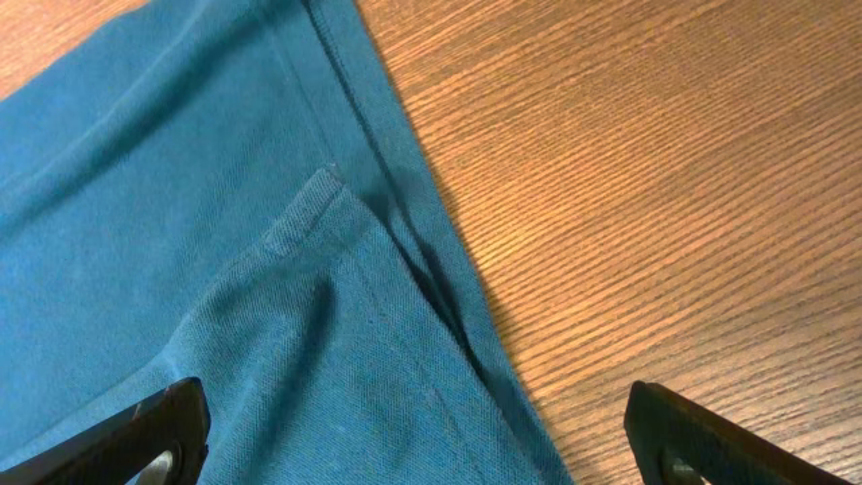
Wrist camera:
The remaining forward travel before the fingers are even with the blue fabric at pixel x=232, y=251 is 10.6 cm.
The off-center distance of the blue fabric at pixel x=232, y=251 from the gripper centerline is 8.9 cm to the left.
